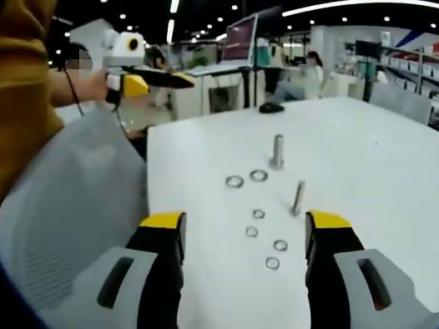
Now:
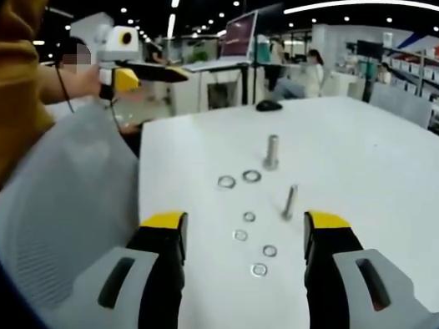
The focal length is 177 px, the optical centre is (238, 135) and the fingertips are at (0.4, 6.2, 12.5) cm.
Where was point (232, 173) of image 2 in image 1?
[240, 173]
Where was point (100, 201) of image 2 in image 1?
[109, 204]
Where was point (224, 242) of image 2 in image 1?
[235, 239]
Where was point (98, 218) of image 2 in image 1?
[108, 221]
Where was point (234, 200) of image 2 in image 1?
[242, 199]
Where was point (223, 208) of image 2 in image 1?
[232, 206]
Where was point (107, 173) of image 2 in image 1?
[113, 177]
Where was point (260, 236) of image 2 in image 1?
[270, 232]
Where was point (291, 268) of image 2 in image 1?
[298, 264]
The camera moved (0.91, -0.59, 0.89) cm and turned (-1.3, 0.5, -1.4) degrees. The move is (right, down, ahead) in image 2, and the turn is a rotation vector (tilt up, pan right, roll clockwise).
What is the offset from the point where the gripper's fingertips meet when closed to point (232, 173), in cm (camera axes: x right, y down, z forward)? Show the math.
Match in image 1: (240, 173)
Lens distortion: small
Without the rotation = (240, 173) rotated by (1.3, -0.5, 1.4) degrees = (238, 169)
Shift in x = 238 − 232 = 6 px, too small to triangulate
Depth by eye ≈ 32.9 cm
Right of the camera = (x − centre x) × depth / focal length = (232 − 238) × 32.9 / 177 = -1.1 cm
Down from the camera = (y − centre y) × depth / focal length = (173 − 135) × 32.9 / 177 = 7.1 cm
Offset = (right, down, depth) − fingertips = (-1.1, 7.1, 32.9) − (0.4, 6.2, 12.5) = (-1.5, 0.9, 20.4) cm
Is that point where the fingertips would close? no
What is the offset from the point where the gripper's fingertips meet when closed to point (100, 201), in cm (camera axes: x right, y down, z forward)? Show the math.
Match in image 1: (109, 204)
Lens distortion: too large to triangulate
Depth by eye ≈ 18.6 cm
Right of the camera ≈ -20.1 cm
Down from the camera ≈ 9.6 cm
Offset = (right, down, depth) − fingertips = (-20.1, 9.6, 18.6) − (0.4, 6.2, 12.5) = (-20.5, 3.4, 6.1) cm
Is that point where the fingertips would close? no
